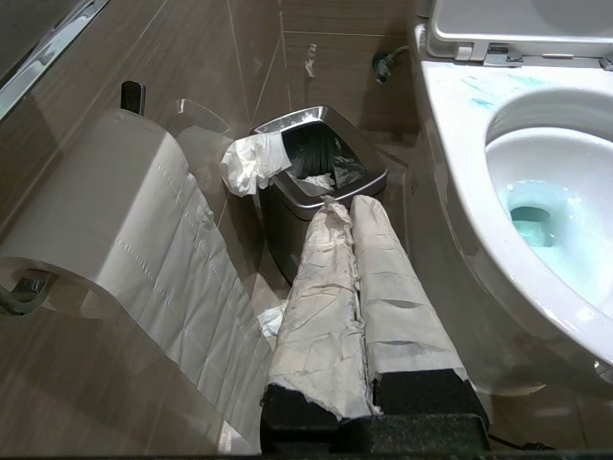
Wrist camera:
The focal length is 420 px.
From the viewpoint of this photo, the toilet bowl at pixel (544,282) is 0.40 metres away.
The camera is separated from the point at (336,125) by 0.75 metres.
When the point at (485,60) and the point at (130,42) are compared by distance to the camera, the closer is the point at (130,42).
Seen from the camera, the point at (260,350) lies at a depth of 0.44 metres.
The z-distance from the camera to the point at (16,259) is 0.18 metres.
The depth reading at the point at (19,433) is 0.26 metres.
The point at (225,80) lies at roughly 0.62 metres from the camera.
